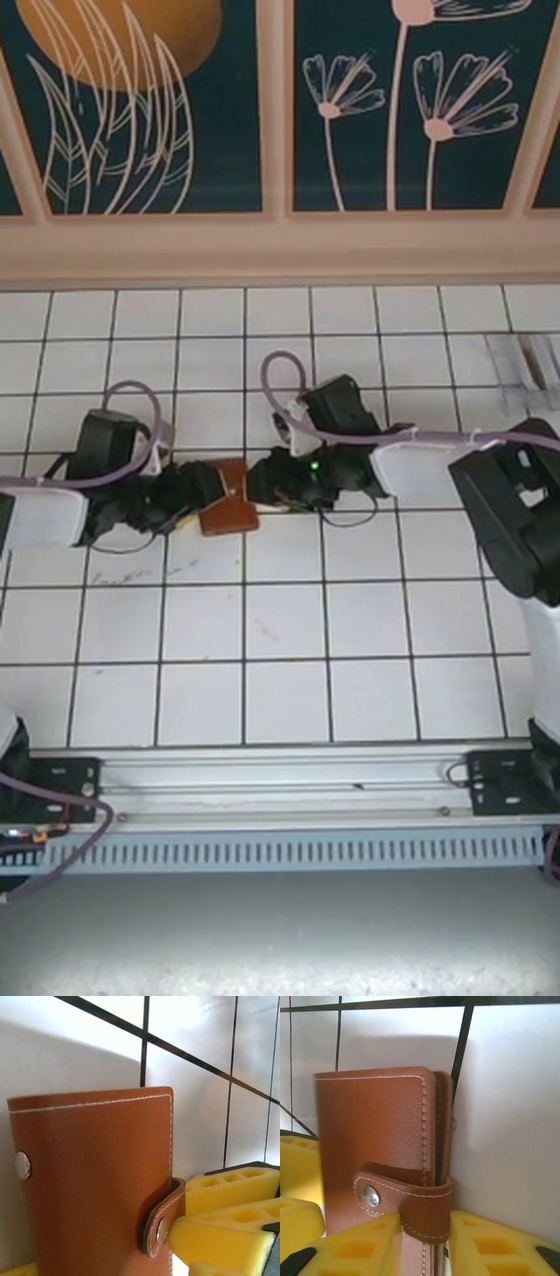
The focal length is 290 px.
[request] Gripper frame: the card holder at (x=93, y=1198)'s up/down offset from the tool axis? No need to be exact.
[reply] Up 3 cm
